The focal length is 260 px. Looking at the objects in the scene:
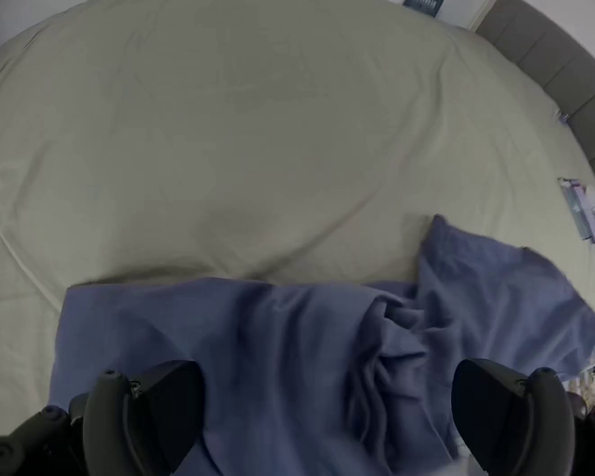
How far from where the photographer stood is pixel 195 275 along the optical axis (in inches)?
6.82

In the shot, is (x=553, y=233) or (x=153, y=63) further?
(x=553, y=233)

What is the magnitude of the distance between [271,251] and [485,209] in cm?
30.5

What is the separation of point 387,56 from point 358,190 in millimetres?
420

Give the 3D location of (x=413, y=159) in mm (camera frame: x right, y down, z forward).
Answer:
(141, -99, 285)

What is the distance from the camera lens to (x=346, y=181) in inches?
9.44

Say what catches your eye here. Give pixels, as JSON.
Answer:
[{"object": "shirt", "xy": [273, 364]}]

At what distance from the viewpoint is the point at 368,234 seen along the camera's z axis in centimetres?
22.1

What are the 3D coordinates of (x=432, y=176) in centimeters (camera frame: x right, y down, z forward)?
(16.7, -8.0, 28.4)

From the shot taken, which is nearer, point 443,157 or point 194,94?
point 194,94

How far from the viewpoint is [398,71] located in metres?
0.412

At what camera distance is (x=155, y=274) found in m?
0.166

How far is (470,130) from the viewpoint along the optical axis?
1.272 ft

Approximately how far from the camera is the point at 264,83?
0.281 meters

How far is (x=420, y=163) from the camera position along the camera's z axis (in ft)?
0.945

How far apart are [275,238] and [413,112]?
31.2 cm

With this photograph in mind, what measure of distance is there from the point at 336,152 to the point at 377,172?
0.160 ft

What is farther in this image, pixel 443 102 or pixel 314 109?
pixel 443 102
